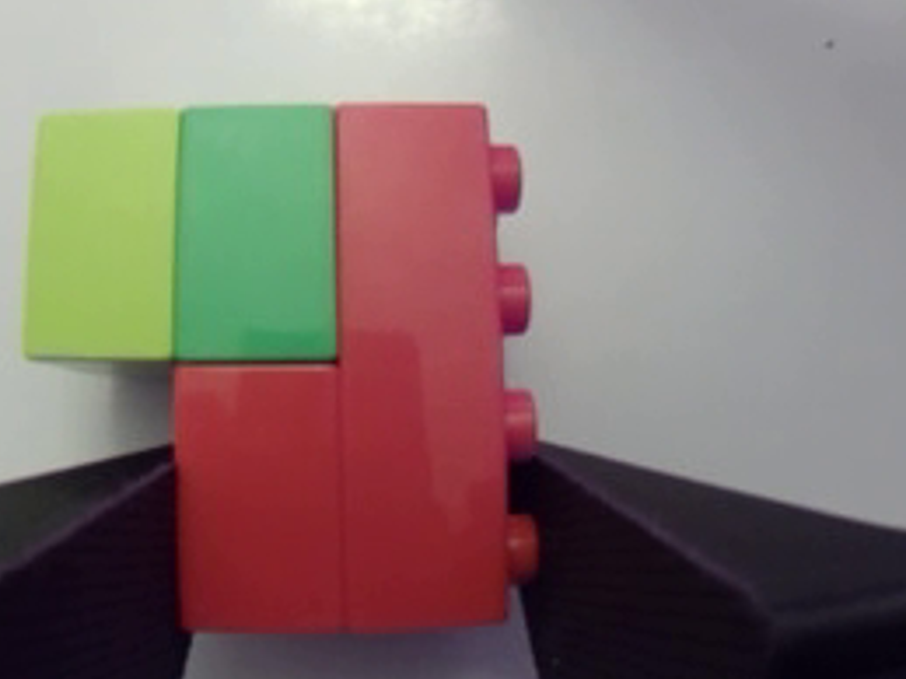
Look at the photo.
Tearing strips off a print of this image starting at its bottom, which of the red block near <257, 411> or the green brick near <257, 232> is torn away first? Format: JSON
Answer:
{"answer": "the red block"}
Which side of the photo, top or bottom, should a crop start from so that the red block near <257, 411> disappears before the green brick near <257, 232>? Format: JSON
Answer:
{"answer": "bottom"}
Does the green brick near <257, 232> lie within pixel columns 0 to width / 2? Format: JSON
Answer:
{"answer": "yes"}
